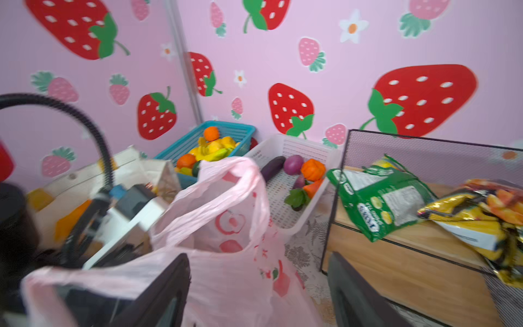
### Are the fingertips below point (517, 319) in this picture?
No.

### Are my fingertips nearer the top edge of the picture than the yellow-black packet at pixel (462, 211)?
No.

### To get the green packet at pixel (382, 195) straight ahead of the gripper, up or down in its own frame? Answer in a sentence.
To aim directly at the green packet at pixel (382, 195), the end effector must shift, in its own frame, down.

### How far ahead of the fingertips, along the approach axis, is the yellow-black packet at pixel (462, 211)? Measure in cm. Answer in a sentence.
The axial distance from the jaws to the yellow-black packet at pixel (462, 211) is 11.1 centimeters.

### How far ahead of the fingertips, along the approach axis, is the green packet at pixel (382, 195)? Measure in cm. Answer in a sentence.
The axial distance from the jaws to the green packet at pixel (382, 195) is 16.8 centimeters.

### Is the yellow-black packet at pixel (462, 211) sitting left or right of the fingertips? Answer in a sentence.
In the photo, the yellow-black packet at pixel (462, 211) is found to the right of the gripper.

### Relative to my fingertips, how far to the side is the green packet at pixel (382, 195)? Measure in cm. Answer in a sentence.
The left/right gap between the gripper fingers and the green packet at pixel (382, 195) measures 19.8 centimeters to the right.

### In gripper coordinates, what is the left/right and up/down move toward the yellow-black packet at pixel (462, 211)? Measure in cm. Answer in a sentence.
Aligning the claw with the yellow-black packet at pixel (462, 211) in gripper coordinates takes 25.6 centimeters to the right and 7.0 centimeters down.

